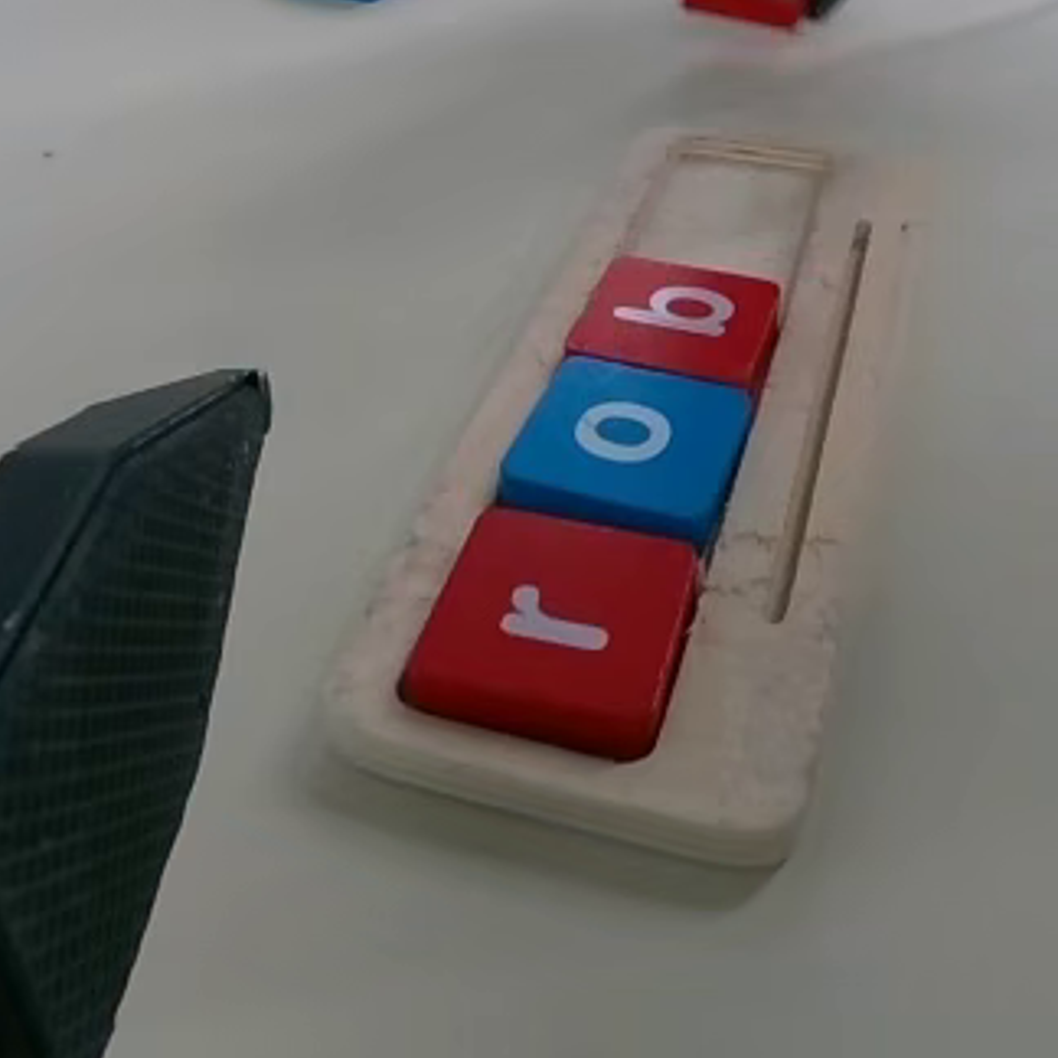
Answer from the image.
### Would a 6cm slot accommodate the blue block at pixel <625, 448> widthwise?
Yes.

